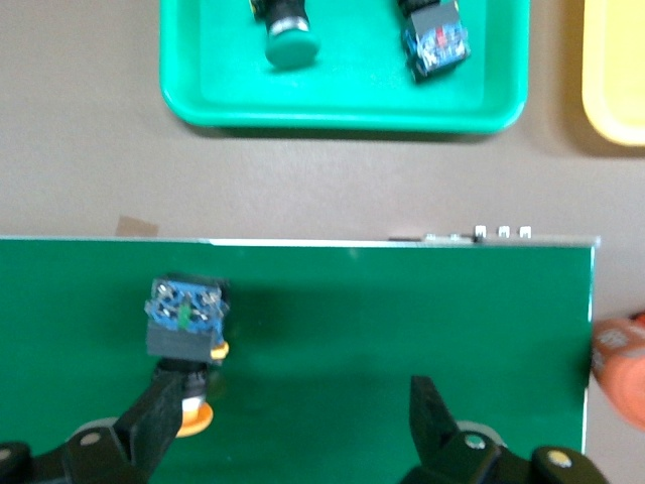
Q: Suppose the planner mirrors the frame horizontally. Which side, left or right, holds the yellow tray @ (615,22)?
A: Left.
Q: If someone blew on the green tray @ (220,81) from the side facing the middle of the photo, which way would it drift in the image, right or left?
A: Left.
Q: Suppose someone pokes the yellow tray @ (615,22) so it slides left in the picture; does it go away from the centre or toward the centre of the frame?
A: Toward the centre.
